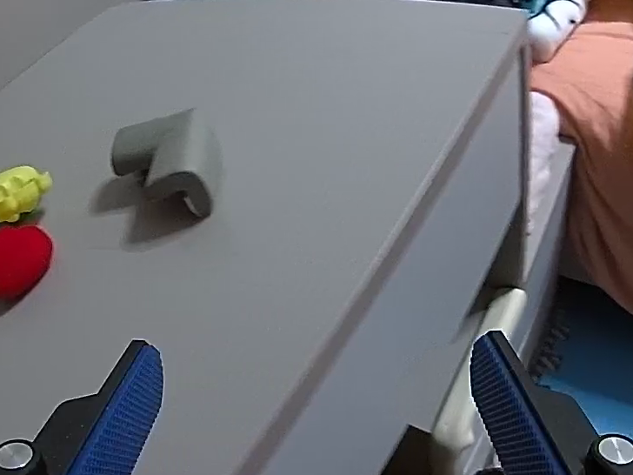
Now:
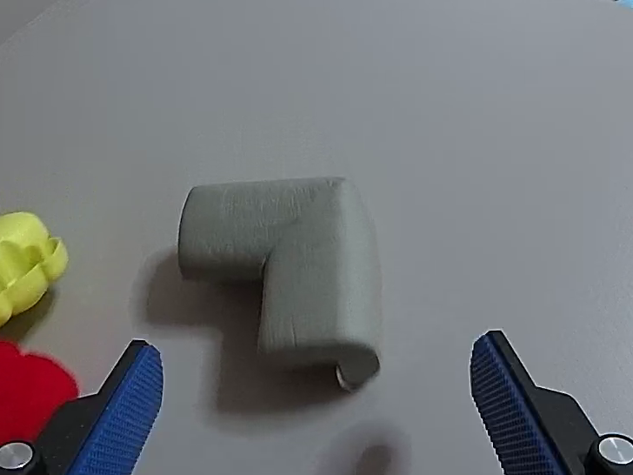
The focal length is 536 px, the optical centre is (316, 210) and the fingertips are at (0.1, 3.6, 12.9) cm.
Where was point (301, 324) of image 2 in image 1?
[164, 169]
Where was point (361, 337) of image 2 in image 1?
[194, 171]
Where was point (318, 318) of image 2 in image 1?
[172, 165]
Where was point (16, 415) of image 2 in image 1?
[18, 263]
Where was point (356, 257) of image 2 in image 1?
[198, 141]
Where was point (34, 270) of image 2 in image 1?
[30, 183]
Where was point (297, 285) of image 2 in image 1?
[164, 154]
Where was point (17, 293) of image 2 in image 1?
[21, 195]
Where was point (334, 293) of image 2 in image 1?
[181, 154]
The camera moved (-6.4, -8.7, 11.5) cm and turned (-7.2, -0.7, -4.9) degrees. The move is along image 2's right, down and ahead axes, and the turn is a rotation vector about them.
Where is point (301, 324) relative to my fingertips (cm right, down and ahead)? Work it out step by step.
Same point in image 1: (164, 169)
Lens distortion: small
Corrected for the turn = (164, 169) rotated by (7.2, 0.7, 4.9) degrees = (175, 88)
Shift in y = 88 - 324 = -236 px
Pixels from centre = 88 - 210 = -122 px
Depth = (focal length · move down - pixels from centre · move ahead) / shift = (536 · (-8.7) - (-122) · 11.5) / (-236) = (-4663.2 - (-1403)) / (-236) = -3260.2 / (-236) = 13.8 cm
Right of the camera = (x - centre x) · depth / focal length = (301 - 316) · 13.8 / 536 = -0.4 cm
Down from the camera = (y - centre y) · depth / focal length = (324 - 210) · 13.8 / 536 = 2.9 cm
From the fingertips = (right, down, depth) - fingertips = (-0.4, 2.9, 13.8) - (0.1, 3.6, 12.9) = (-0.5, -0.7, 0.9) cm
If I closed now, would that point be between the fingertips? maybe
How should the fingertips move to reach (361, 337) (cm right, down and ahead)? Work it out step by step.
Same point in image 1: (194, 171)
Lens distortion: small
Corrected for the turn = (194, 171) rotated by (7.2, 0.7, 4.9) degrees = (205, 92)
Shift in y = 92 - 337 = -245 px
Pixels from centre = 92 - 210 = -118 px
Depth = (focal length · move down - pixels from centre · move ahead) / shift = (536 · (-8.7) - (-118) · 11.5) / (-245) = (-4663.2 - (-1357)) / (-245) = -3306.2 / (-245) = 13.5 cm
Right of the camera = (x - centre x) · depth / focal length = (361 - 316) · 13.5 / 536 = 1.1 cm
Down from the camera = (y - centre y) · depth / focal length = (337 - 210) · 13.5 / 536 = 3.2 cm
From the fingertips = (right, down, depth) - fingertips = (1.1, 3.2, 13.5) - (0.1, 3.6, 12.9) = (1.0, -0.4, 0.6) cm
If I closed now, would that point be between the fingertips? maybe
